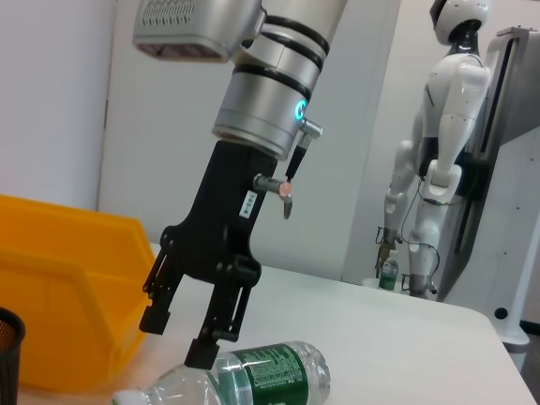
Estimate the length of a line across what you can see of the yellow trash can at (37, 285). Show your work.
Real span ≈ 16.7 cm
Endpoints: (21, 381), (52, 206)
Span in the image = √((52 - 21)² + (381 - 206)²) = 178 px
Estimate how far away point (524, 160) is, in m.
1.883
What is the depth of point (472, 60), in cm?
181.5
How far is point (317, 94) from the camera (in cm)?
81.6
